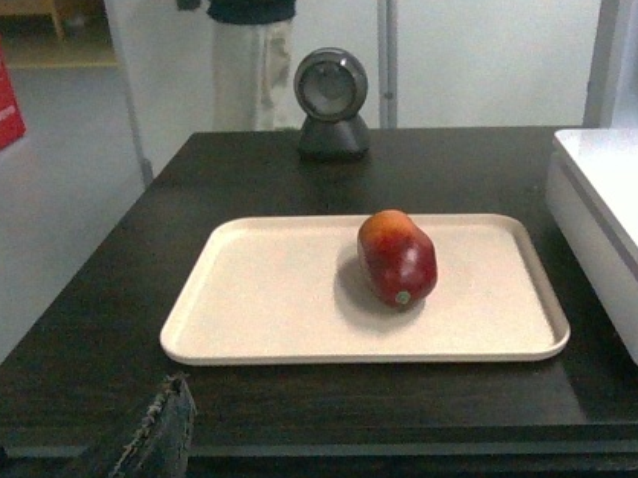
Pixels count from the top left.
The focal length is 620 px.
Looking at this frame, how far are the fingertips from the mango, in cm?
37.5
